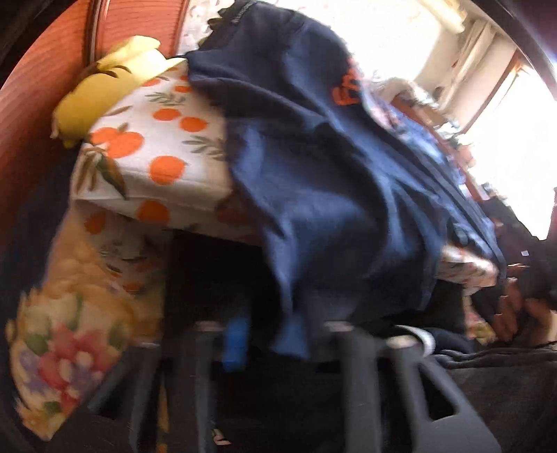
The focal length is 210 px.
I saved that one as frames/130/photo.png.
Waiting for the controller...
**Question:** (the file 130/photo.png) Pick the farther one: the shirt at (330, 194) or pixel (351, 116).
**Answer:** Pixel (351, 116)

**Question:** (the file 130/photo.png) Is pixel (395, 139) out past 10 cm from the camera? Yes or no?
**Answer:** Yes

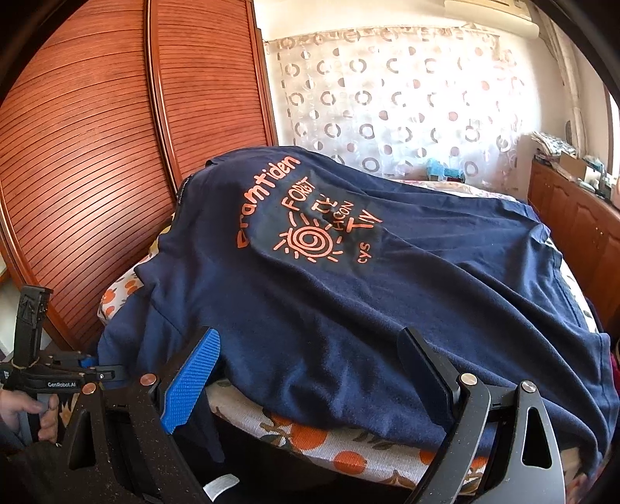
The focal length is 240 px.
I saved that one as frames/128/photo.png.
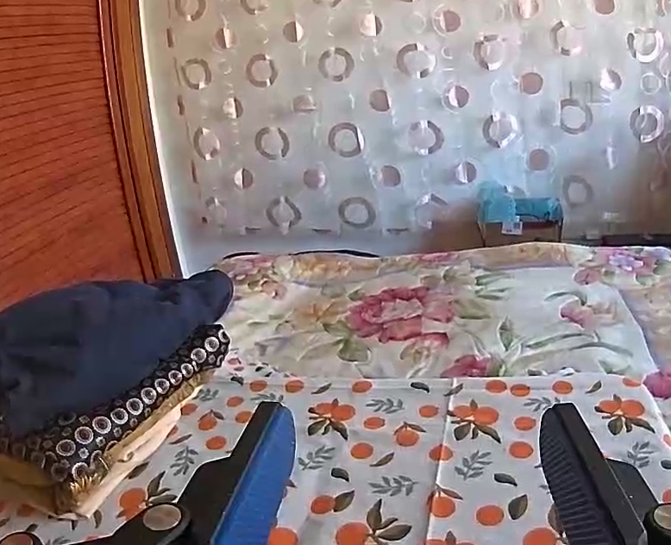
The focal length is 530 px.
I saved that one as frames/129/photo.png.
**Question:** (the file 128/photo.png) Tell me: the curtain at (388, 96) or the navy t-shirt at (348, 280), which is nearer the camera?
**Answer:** The navy t-shirt

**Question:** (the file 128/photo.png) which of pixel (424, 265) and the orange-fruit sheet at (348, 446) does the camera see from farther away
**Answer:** Pixel (424, 265)

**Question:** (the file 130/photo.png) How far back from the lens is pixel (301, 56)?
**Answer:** 18.2 cm

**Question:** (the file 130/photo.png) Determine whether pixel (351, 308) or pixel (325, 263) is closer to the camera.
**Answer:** Pixel (325, 263)

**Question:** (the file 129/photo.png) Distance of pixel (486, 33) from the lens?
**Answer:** 190.2 cm

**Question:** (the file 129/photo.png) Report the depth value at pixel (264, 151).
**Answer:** 227.9 cm

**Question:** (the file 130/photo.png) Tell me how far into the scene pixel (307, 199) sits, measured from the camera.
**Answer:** 10.8 cm

